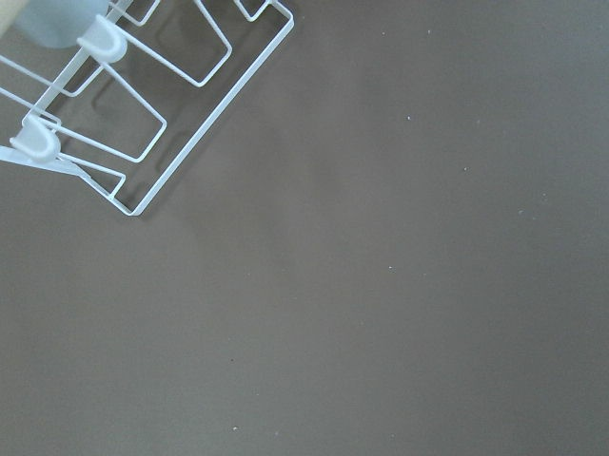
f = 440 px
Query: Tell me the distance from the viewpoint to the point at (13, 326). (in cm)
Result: Looks like 40.9 centimeters.
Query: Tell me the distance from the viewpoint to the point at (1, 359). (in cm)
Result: Looks like 41.0 centimeters.
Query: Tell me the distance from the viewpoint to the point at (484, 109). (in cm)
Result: Looks like 38.3 centimeters.
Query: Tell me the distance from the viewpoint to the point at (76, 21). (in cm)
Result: Looks like 29.9 centimeters.
